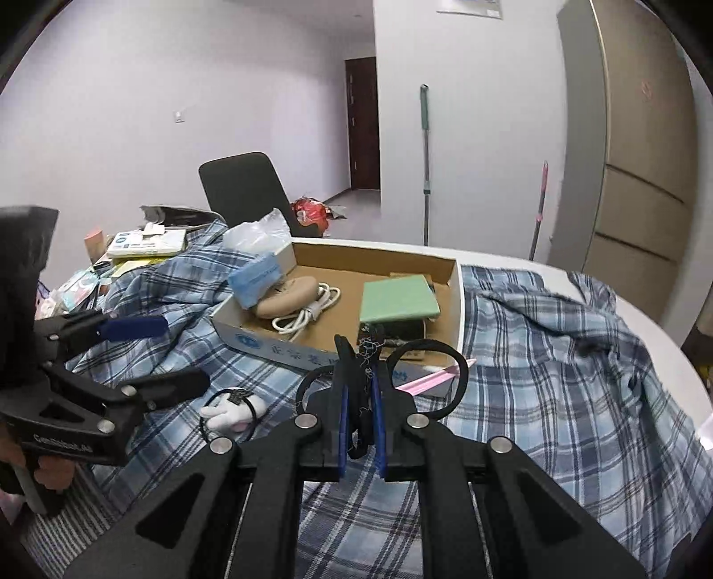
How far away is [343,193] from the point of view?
3.912 meters

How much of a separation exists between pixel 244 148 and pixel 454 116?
5.594 feet

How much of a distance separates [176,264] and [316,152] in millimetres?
3184

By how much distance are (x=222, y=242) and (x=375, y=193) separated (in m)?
3.744

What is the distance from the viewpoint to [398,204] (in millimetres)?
1377

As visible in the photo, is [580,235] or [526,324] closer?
[526,324]

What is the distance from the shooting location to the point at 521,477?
5.2 cm

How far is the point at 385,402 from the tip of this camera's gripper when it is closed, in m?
0.038

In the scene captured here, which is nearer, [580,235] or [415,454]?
[415,454]

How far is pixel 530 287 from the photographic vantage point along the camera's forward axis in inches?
13.81

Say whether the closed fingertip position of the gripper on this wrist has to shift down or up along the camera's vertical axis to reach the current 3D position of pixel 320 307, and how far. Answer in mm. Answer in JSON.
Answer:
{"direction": "up", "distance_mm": 25}

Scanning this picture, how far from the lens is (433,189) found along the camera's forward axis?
1265mm

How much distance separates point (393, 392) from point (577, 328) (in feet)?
0.879

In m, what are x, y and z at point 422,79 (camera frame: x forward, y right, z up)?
(0.971, 0.323, 1.044)

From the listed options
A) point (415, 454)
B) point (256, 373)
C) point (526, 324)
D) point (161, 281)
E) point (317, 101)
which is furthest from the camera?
point (317, 101)

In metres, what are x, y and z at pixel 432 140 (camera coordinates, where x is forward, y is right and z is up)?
(1.133, 0.376, 0.757)

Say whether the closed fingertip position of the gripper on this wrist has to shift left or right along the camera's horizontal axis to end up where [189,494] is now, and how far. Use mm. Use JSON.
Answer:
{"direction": "left", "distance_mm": 45}

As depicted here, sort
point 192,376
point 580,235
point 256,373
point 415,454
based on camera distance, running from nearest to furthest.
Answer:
point 415,454, point 192,376, point 256,373, point 580,235

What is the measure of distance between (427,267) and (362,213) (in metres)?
2.907

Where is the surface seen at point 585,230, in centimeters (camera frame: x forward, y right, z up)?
(73.8, 87.2, 25.3)

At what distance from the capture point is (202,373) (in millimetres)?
126

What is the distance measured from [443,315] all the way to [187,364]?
0.284 metres

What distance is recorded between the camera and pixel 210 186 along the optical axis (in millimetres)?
937

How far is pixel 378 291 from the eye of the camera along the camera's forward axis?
0.286m

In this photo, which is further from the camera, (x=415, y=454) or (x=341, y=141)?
(x=341, y=141)

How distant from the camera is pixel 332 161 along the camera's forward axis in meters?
3.386

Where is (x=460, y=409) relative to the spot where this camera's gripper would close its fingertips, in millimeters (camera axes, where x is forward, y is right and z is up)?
(76, 87, -58)
